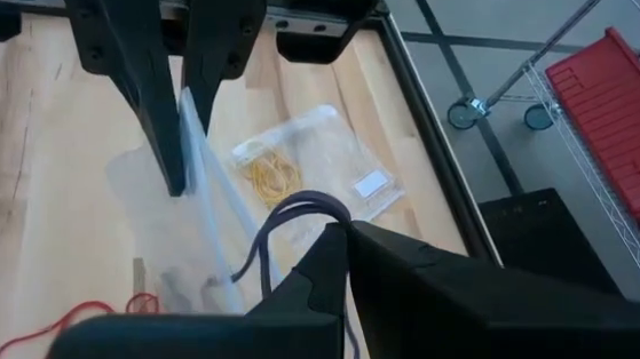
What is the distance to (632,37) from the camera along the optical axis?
123.3 centimetres

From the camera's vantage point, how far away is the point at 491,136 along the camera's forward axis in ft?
5.33

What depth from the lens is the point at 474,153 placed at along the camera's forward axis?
1.54 m

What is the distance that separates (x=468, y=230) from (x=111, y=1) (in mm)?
422

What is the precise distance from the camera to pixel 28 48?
0.41 meters

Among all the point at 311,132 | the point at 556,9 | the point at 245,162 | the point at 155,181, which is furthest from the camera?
the point at 556,9

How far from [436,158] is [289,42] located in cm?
33.4

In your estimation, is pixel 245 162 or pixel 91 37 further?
pixel 245 162

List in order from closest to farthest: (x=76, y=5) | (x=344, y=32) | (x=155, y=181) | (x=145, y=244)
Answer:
1. (x=76, y=5)
2. (x=344, y=32)
3. (x=145, y=244)
4. (x=155, y=181)

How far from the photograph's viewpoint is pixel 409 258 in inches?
2.74

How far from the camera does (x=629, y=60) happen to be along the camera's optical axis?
1.08m

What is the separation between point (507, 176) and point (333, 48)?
5.012 feet

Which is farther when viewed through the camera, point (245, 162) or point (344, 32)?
point (245, 162)

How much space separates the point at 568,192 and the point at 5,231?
71.44 inches

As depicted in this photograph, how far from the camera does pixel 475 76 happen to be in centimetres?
180.4

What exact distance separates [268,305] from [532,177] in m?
1.75

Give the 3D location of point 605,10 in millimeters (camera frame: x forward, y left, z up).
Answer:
(2228, -1705, 1011)

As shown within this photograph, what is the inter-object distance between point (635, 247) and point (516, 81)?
2.360 feet

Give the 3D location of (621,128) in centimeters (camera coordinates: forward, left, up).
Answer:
(107.4, -86.2, 14.6)

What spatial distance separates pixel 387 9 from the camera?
0.59m

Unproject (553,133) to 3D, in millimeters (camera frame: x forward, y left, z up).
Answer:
(1740, -1086, 216)

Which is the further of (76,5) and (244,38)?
(244,38)

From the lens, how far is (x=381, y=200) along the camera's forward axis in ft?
1.45
